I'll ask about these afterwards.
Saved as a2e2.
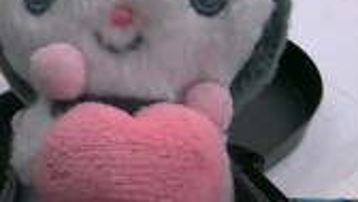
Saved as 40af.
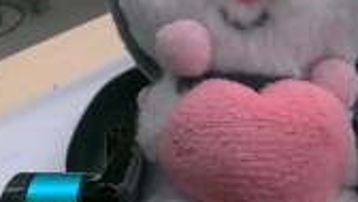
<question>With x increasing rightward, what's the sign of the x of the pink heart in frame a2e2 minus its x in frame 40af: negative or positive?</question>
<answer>negative</answer>
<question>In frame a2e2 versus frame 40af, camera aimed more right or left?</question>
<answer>right</answer>
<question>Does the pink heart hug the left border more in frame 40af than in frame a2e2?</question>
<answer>no</answer>
